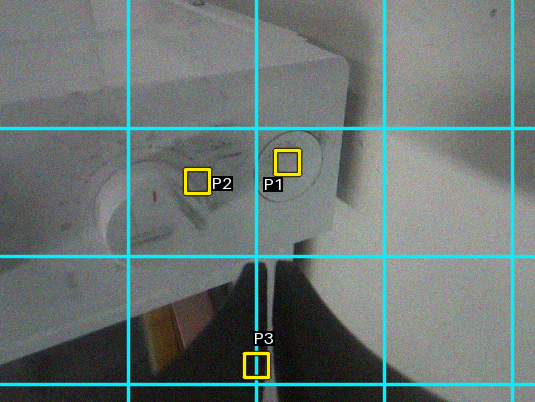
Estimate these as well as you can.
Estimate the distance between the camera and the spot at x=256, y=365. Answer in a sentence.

Relative to the camera, the spot at x=256, y=365 sits at a depth of 0.071 m.

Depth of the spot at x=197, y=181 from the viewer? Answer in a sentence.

In this image, the depth of the spot at x=197, y=181 is roughly 0.162 m.

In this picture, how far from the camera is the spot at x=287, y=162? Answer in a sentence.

The z-distance from the camera to the spot at x=287, y=162 is 0.181 m.

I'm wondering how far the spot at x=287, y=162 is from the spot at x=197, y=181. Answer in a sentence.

The distance from the spot at x=197, y=181 to the spot at x=287, y=162 is 0.041 m.

